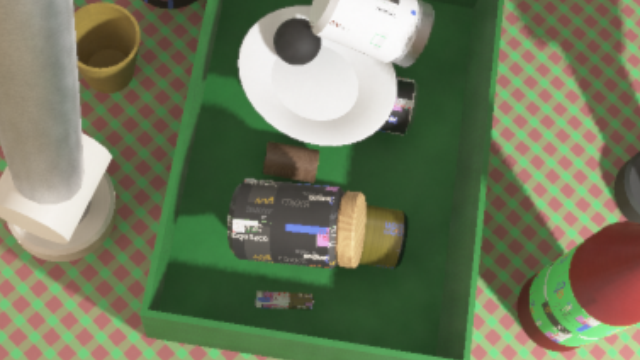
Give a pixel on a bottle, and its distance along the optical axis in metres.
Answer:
(611, 281), 0.784 metres

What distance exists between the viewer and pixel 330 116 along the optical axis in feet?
3.072

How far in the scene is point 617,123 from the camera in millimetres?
1049

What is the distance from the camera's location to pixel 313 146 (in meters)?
1.006

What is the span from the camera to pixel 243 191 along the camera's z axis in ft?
2.861

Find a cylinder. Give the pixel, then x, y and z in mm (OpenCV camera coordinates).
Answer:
(291, 162), at (-26, -17, 968)

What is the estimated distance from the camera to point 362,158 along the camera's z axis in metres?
1.008

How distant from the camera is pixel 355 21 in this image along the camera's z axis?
882 mm

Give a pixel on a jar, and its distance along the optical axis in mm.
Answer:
(370, 16), 883 mm

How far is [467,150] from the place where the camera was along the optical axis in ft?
3.186

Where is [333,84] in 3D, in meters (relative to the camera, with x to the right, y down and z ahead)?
(0.012, -0.087, 0.953)

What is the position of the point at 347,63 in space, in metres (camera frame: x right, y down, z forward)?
(0.025, -0.107, 0.967)

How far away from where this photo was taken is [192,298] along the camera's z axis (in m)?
0.955
